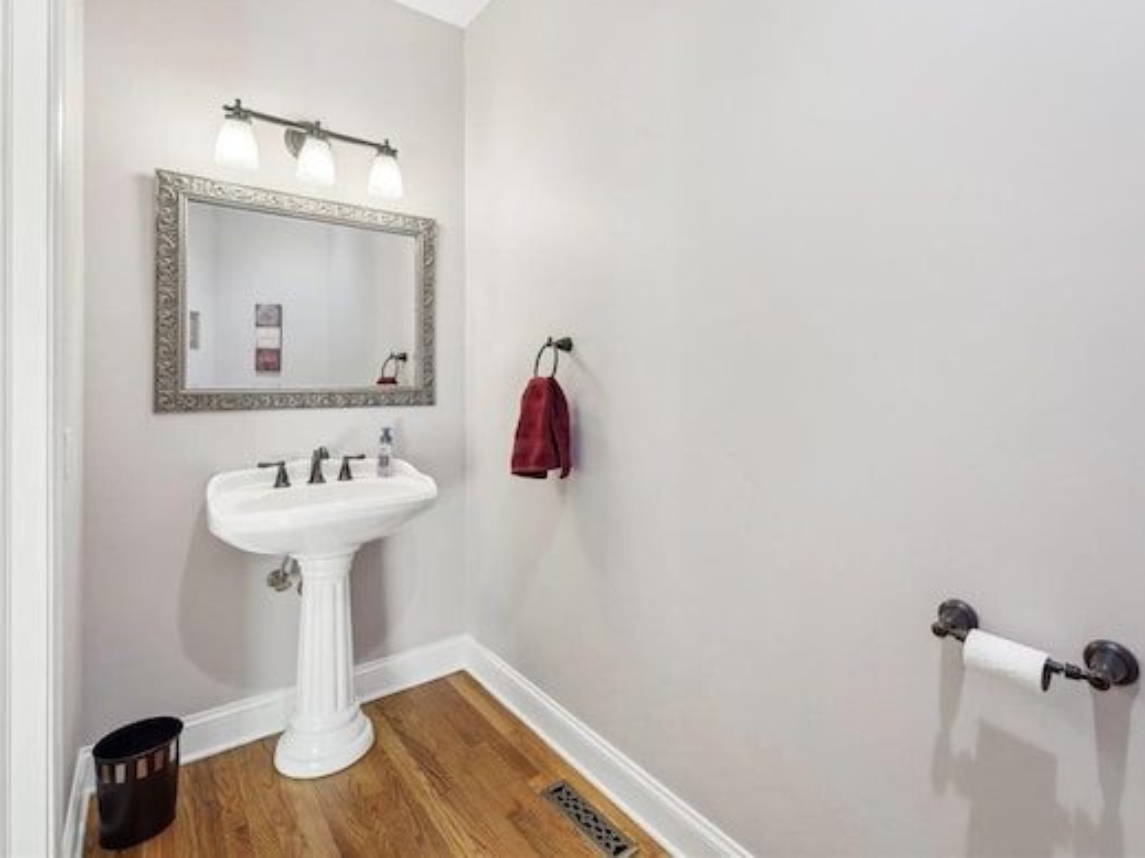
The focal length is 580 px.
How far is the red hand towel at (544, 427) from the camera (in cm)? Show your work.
Edges: (541, 376), (541, 479)
Real size ≈ 31.5 cm
Size in the image = 479 − 376 = 103 px
Distance = focal length × real size ÷ size in the image = 580 × 31.5 ÷ 103 = 177.4 cm
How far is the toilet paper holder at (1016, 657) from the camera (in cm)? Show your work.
Edges: (931, 625), (1137, 681)
Real size ≈ 30.5 cm
Size in the image = √((1137 − 931)² + (681 − 625)²) = 213 px
Distance = focal length × real size ÷ size in the image = 580 × 30.5 ÷ 213 = 83.1 cm
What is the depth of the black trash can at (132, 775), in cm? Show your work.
Edges: (137, 720), (137, 845)
Real size ≈ 32.5 cm
Size in the image = 845 − 720 = 125 px
Distance = focal length × real size ÷ size in the image = 580 × 32.5 ÷ 125 = 150.8 cm
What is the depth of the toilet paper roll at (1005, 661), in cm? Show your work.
Edges: (962, 644), (1044, 672)
Real size ≈ 13.0 cm
Size in the image = √((1044 − 962)² + (672 − 644)²) = 87 px
Distance = focal length × real size ÷ size in the image = 580 × 13.0 ÷ 87 = 86.7 cm
